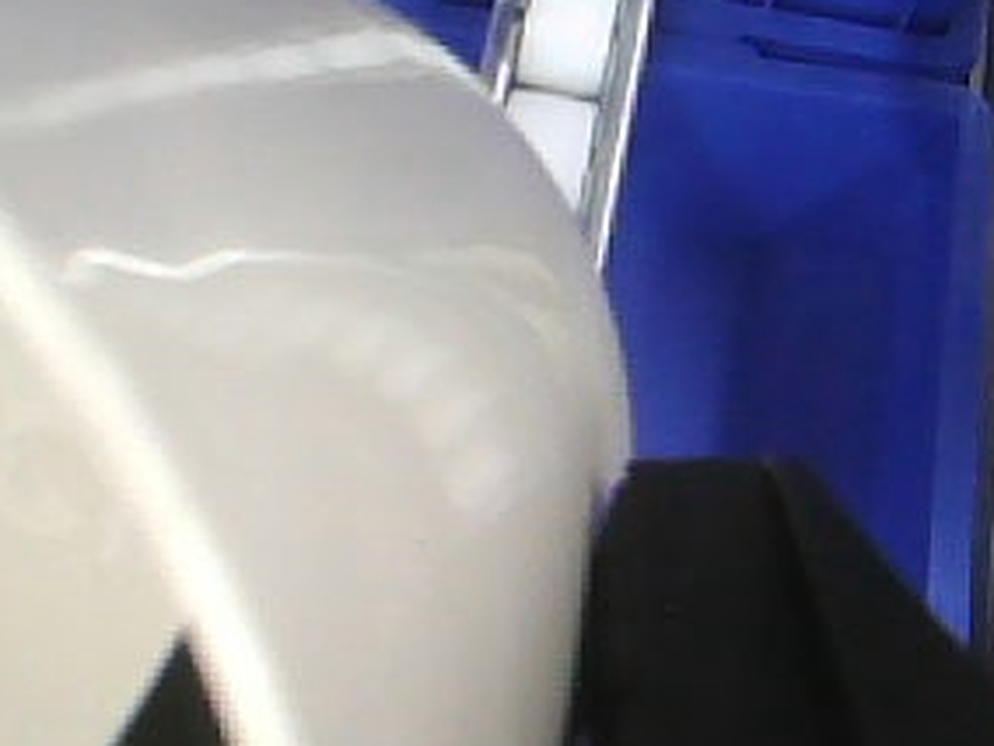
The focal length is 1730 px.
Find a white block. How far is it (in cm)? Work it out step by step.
Location: (568, 33)
Edges: (522, 23), (611, 41)
Apparent size = sqrt((611 - 522)^2 + (41 - 23)^2) = 91 px
Real size ≈ 2.2 cm
Distance from the camera = focal length * real size / apparent size = 1730 * 2.2 / 91 = 41.8 cm
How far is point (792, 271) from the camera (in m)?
0.870
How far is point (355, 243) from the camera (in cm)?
9.4
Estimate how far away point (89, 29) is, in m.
0.089
